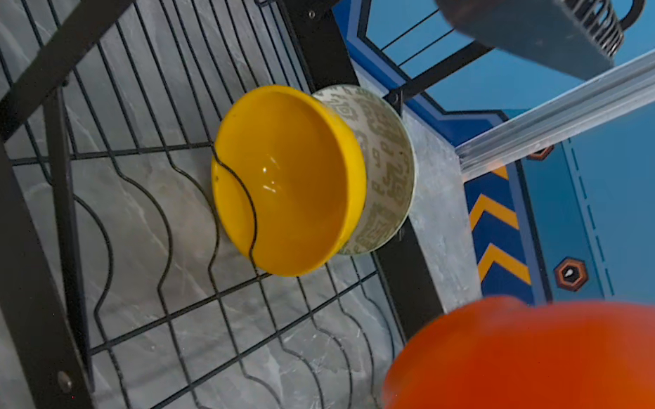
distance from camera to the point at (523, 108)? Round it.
Around 71 centimetres.

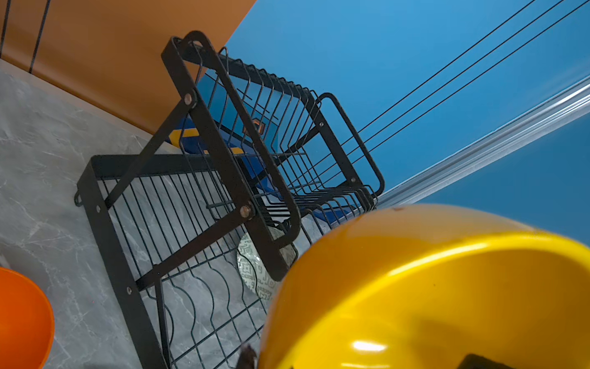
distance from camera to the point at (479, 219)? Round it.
Around 8 centimetres.

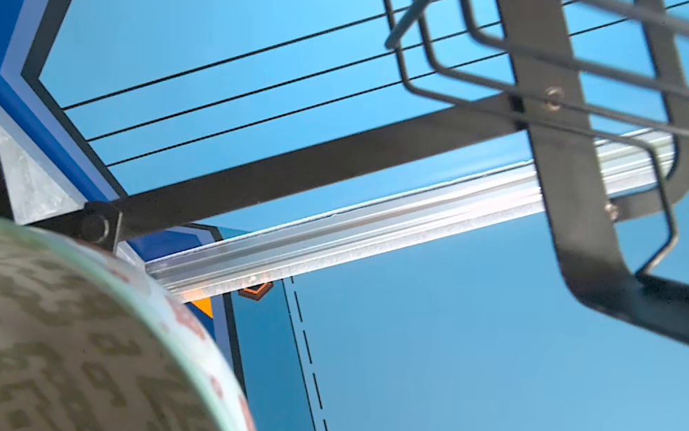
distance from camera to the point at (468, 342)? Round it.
Around 54 centimetres.

